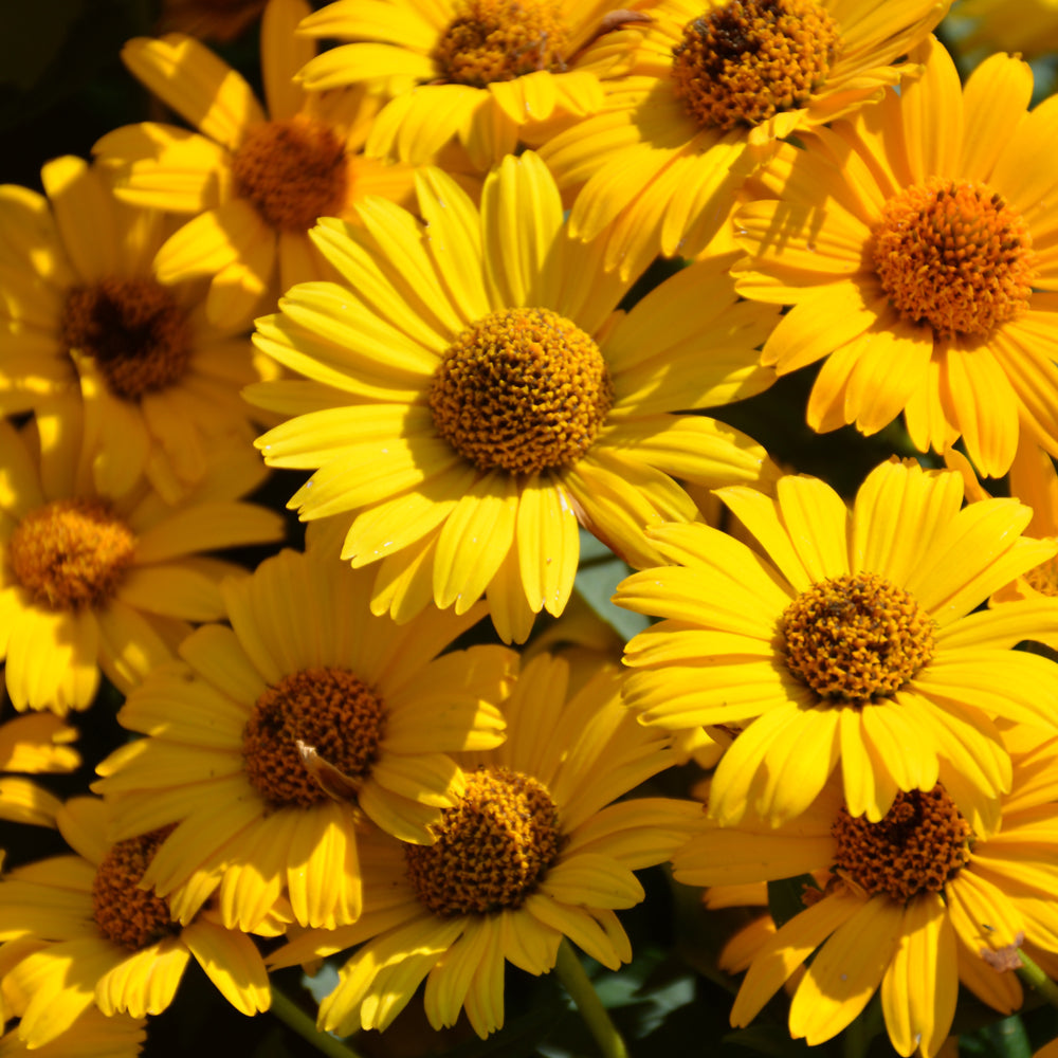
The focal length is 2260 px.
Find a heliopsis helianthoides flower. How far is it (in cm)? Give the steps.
Position in the image: (500, 398)
Endpoints: (251, 389), (767, 385)
Size in pixels = sqrt((767 - 251)**2 + (389 - 385)**2) = 516 px
True size ~ 6.3 cm
Depth = focal length * true size / size in pixels = 2260 * 6.3 / 516 = 27.6 cm
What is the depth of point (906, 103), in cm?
27.9
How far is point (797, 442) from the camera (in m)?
0.326
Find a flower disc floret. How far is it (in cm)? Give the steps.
Position in the image: (522, 391)
Endpoints: (431, 406), (608, 377)
Size in pixels = sqrt((608 - 431)**2 + (406 - 377)**2) = 179 px
True size ~ 2.2 cm
Depth = focal length * true size / size in pixels = 2260 * 2.2 / 179 = 27.8 cm
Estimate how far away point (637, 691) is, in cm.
24.9
